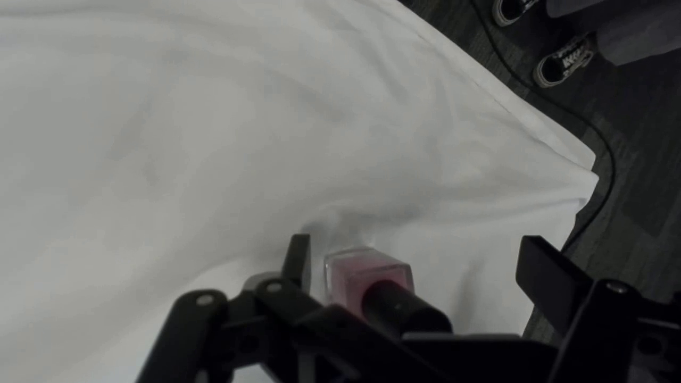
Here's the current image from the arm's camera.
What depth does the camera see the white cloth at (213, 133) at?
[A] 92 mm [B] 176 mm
[B]

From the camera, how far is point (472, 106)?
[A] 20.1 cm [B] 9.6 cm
[A]

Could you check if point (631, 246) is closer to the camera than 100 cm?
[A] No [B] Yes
[A]

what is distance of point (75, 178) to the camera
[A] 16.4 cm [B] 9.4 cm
[A]

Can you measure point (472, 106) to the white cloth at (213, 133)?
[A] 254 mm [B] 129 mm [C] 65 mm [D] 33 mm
[B]

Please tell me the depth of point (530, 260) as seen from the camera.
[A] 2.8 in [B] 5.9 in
[B]

